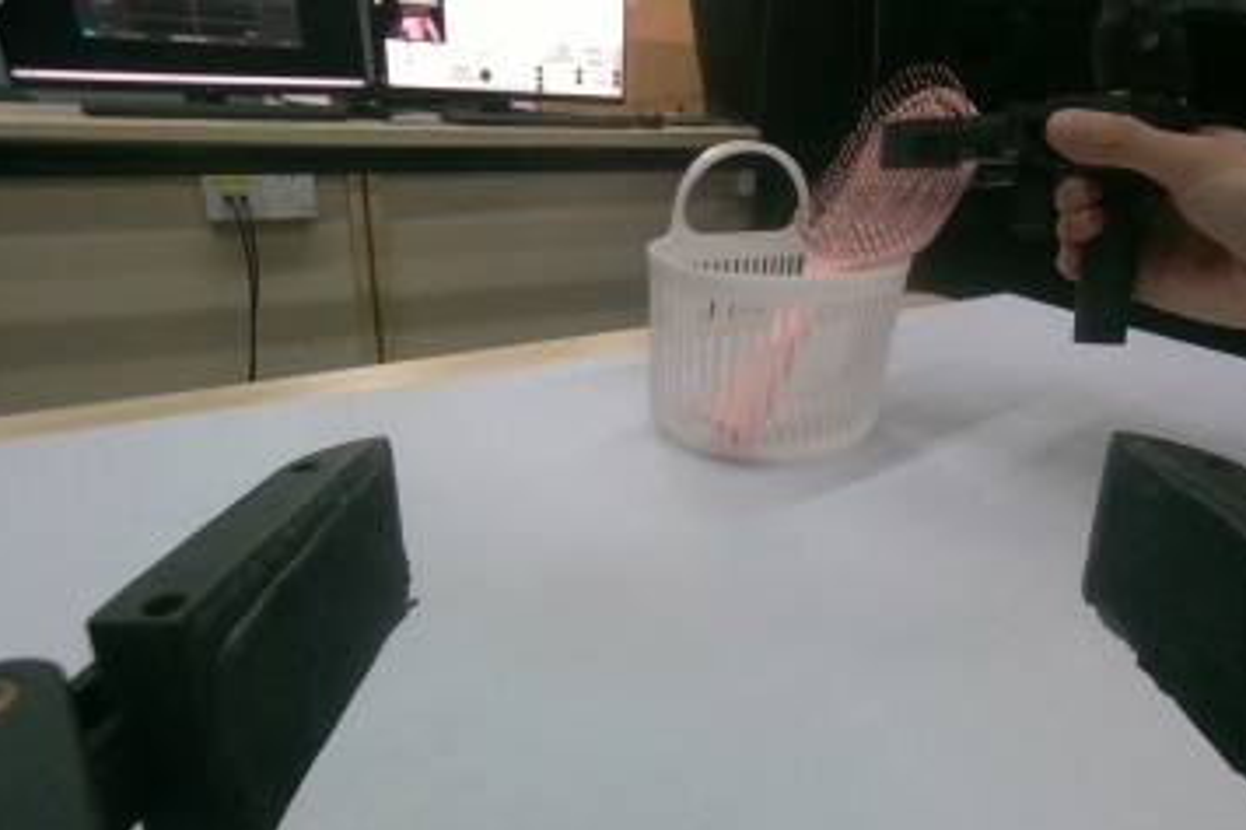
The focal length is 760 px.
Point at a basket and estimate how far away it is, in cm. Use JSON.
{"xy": [775, 341], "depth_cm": 33.7}
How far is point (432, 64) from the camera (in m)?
1.658
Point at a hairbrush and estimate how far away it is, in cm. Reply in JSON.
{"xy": [862, 194], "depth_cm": 37.8}
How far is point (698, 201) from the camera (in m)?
1.693
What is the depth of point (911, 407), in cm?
44.3
